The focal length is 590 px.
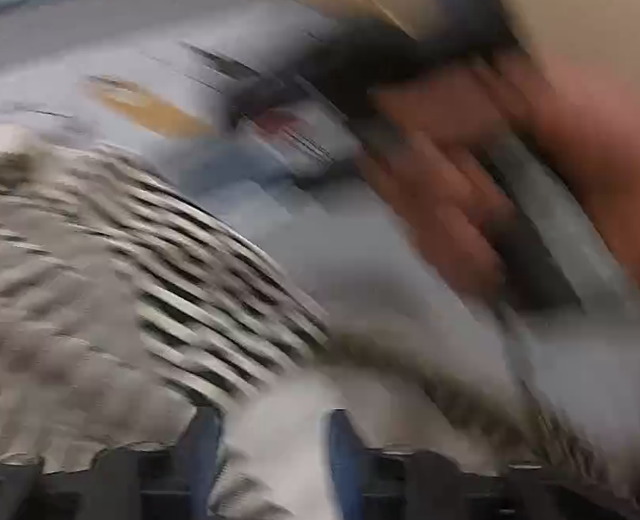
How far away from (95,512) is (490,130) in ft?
0.68

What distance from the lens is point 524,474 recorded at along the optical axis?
92 mm

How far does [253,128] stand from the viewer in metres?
0.27

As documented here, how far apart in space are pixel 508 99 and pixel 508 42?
0.93 inches

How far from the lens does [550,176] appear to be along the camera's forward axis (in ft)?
0.75

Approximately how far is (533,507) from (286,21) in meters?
0.92

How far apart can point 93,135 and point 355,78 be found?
309 mm

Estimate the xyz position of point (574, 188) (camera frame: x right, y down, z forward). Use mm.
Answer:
(106, -30, 226)

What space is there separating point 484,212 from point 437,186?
0.88 inches

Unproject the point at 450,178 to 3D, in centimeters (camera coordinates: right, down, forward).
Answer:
(5.4, -3.3, 23.5)

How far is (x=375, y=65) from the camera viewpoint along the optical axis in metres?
0.24

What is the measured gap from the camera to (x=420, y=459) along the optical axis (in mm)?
101

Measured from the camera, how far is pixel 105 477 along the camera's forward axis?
8.6 cm

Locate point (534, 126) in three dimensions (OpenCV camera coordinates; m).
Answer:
(0.087, -0.054, 0.220)

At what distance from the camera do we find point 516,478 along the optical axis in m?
0.09

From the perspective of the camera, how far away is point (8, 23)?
587mm

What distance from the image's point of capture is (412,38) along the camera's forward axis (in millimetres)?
228
